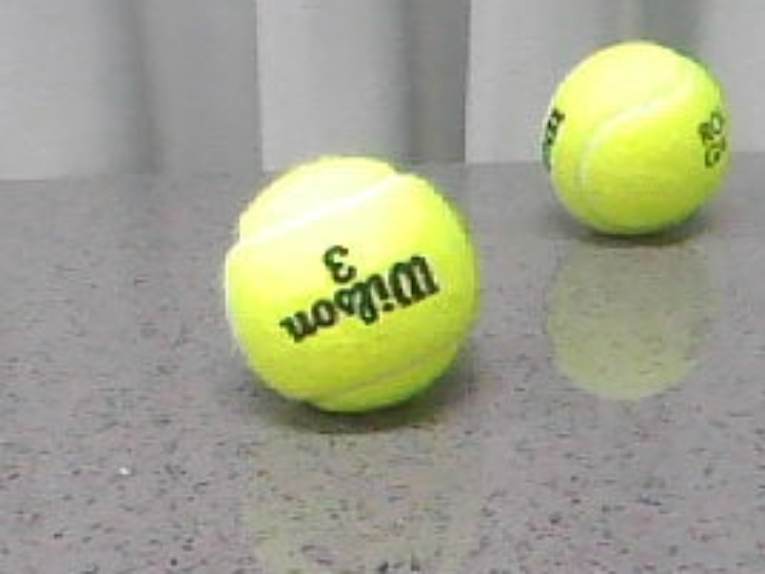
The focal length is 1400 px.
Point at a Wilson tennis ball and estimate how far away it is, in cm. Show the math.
Position in the image: (349, 261)
Edges: (352, 158), (352, 409)
Size in pixels = 409 - 158 = 251 px
True size ≈ 6.9 cm
Distance = focal length * true size / size in pixels = 1400 * 6.9 / 251 = 38.5 cm
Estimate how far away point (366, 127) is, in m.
0.656
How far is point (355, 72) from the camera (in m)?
0.643
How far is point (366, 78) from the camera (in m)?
0.644
